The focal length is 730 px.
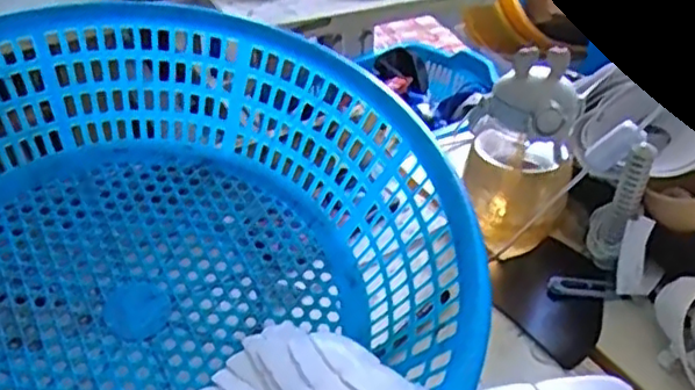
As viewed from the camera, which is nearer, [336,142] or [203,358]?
[203,358]

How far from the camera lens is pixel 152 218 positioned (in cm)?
69.8

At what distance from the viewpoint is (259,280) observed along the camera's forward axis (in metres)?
0.668

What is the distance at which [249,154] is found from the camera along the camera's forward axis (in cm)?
75.7

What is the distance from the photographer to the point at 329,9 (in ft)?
4.550

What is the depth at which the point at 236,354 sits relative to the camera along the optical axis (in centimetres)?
60.8

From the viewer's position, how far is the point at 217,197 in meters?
0.729

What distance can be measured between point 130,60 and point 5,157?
0.152 meters

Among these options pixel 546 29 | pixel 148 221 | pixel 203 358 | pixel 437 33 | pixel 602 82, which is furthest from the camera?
pixel 546 29

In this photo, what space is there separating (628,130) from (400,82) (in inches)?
37.77

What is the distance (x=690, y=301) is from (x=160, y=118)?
538 mm

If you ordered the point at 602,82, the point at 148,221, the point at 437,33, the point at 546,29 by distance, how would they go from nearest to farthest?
the point at 148,221 < the point at 602,82 < the point at 437,33 < the point at 546,29

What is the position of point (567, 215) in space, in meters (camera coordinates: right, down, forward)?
(0.237, 0.022, 0.785)

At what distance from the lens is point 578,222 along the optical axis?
2.572ft

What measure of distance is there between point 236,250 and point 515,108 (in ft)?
1.008

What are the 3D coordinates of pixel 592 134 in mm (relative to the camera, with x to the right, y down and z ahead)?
(265, -66, 790)

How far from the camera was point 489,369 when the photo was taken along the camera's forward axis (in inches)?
25.95

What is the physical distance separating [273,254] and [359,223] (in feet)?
0.286

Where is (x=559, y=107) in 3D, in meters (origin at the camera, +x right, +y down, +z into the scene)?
(0.207, -0.086, 0.712)

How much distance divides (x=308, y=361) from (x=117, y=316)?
17.0 cm

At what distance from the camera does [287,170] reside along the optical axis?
74.5cm

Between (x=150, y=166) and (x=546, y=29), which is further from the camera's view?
(x=546, y=29)

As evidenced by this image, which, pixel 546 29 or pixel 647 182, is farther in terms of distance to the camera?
pixel 546 29
